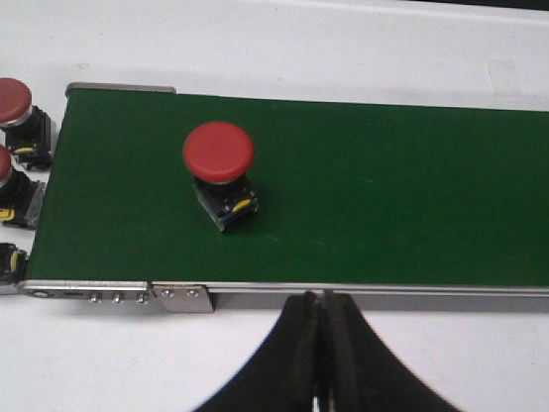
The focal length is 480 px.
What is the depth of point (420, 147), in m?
0.366
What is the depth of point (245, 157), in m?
0.274
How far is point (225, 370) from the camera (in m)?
0.353
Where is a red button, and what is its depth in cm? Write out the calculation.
Location: (219, 148)
Endpoints: (183, 152), (253, 152)
Size in the image = 253 − 183 = 70 px
True size ≈ 3.8 cm
Distance = focal length × true size ÷ size in the image = 480 × 3.8 ÷ 70 = 26.1 cm
